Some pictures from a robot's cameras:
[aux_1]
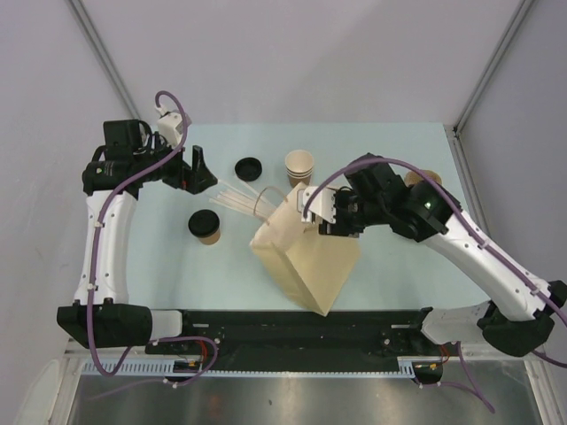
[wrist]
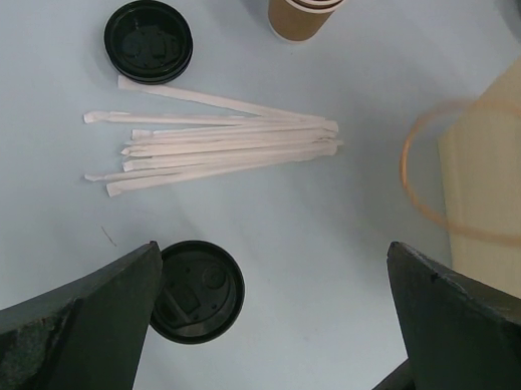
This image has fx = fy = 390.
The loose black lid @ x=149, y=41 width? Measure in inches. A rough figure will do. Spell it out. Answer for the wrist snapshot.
Four inches

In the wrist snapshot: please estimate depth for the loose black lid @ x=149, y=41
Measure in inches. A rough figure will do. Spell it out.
Seventeen inches

